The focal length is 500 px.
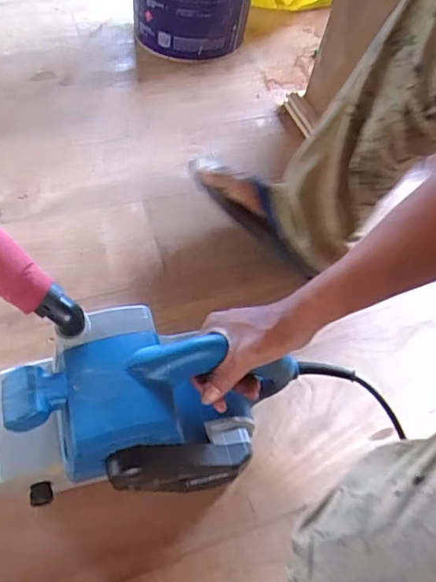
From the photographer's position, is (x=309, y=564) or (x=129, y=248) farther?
(x=129, y=248)

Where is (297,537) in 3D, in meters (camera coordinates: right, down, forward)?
(0.060, 0.190, 0.423)

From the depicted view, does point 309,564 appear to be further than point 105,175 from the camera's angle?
No

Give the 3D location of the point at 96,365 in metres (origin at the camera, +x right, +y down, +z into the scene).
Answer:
(-0.121, 0.072, 0.500)

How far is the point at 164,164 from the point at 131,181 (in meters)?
0.080

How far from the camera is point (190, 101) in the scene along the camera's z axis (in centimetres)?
101.3

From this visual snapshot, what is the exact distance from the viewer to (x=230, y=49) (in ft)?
3.611

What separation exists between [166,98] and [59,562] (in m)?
0.824

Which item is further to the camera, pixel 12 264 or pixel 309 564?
pixel 12 264

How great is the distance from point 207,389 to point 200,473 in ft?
0.298

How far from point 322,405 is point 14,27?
3.401 ft

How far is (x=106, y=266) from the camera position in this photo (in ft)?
2.492

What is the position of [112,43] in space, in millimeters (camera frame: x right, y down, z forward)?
(-245, -576, 1101)

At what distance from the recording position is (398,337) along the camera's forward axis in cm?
75.4

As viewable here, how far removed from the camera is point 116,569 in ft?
1.803

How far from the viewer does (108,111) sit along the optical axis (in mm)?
947

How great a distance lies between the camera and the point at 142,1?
39.45 inches

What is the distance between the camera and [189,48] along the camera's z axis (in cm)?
106.5

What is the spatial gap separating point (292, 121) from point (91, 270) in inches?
20.92

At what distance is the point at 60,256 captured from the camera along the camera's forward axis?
0.750 meters

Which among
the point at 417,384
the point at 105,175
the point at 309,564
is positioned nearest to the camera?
the point at 309,564

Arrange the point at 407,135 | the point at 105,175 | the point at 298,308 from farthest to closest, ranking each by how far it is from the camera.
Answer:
the point at 105,175 > the point at 407,135 > the point at 298,308

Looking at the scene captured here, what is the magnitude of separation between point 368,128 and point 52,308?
0.425 m
